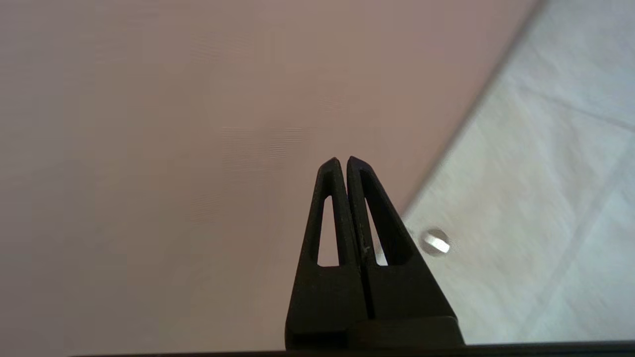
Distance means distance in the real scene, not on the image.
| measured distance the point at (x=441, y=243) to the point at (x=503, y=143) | 27.9 centimetres |
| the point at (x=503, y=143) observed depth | 74.0 centimetres |
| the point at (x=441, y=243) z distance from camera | 69.6 centimetres |
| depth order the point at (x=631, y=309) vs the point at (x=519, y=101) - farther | The point at (x=519, y=101) |
